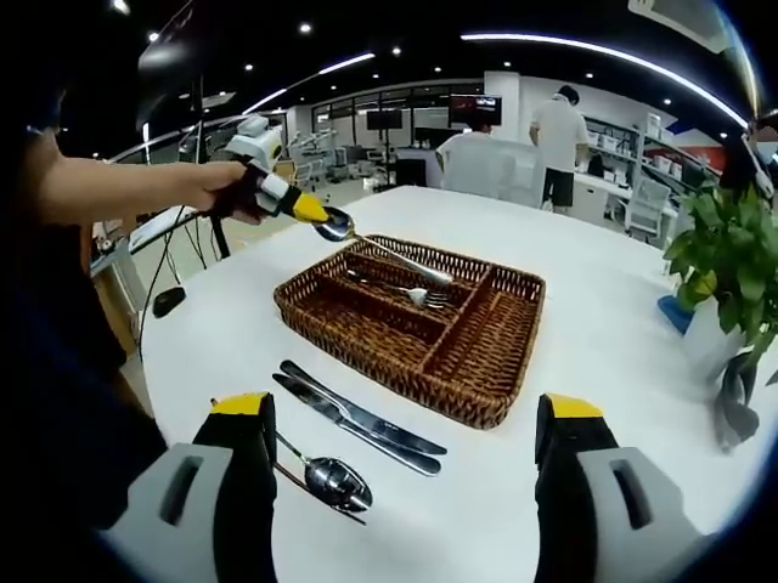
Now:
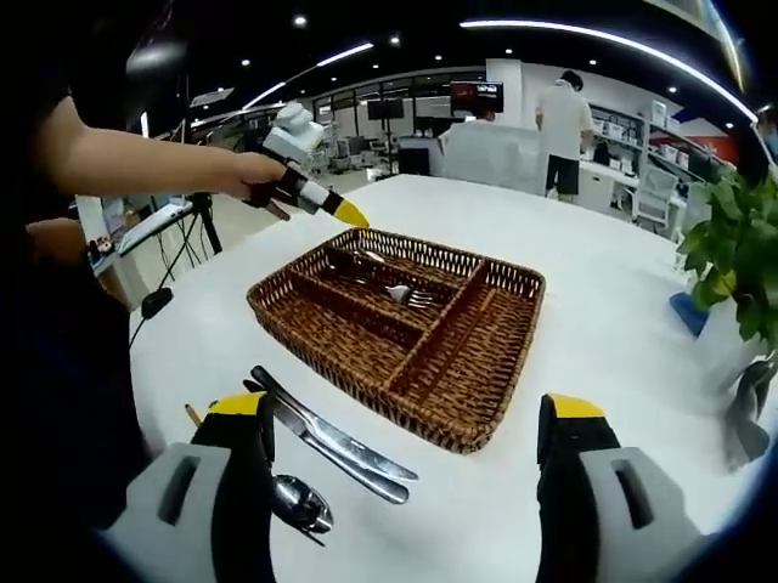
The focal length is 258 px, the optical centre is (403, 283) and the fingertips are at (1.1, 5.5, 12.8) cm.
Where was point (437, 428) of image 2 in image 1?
[464, 403]
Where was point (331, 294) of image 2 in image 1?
[358, 294]
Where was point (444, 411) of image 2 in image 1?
[468, 390]
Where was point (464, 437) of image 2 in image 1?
[489, 410]
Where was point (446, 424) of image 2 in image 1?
[474, 398]
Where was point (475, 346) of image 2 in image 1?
[487, 340]
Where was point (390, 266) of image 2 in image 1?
[407, 270]
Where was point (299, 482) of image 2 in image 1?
[336, 464]
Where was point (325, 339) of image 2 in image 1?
[352, 335]
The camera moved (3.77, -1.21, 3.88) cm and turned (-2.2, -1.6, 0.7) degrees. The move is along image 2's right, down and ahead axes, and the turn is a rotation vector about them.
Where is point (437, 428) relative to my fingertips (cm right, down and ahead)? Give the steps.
Same point in image 1: (464, 403)
Lens distortion: too large to triangulate
Depth ≈ 18.1 cm
Right of the camera ≈ 2.7 cm
Down from the camera ≈ 11.6 cm
Offset = (right, down, depth) - fingertips = (2.7, 11.6, 18.1) - (1.1, 5.5, 12.8) = (1.6, 6.1, 5.3) cm
Is that point where the fingertips would close? no
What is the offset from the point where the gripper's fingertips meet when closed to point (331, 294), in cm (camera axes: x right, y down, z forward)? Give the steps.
Same point in image 1: (358, 294)
Lens distortion: small
Corrected for the turn = (358, 294) rotated by (2.2, 1.6, -0.7) degrees = (366, 285)
Parallax in x = 366 - 331 = 35 px
Pixels from centre = 366 - 403 = -37 px
Depth = (focal length * move right - pixels from centre * move ahead) / parallax = (258 * 3.77 - (-37) * 3.88) / 35 = (972.66 - (-143.56)) / 35 = 1116.22 / 35 = 31.9 cm
Right of the camera ≈ -9.2 cm
Down from the camera ≈ 1.5 cm
Offset = (right, down, depth) - fingertips = (-9.2, 1.5, 31.9) - (1.1, 5.5, 12.8) = (-10.3, -4.0, 19.1) cm
Is that point where the fingertips would close? no
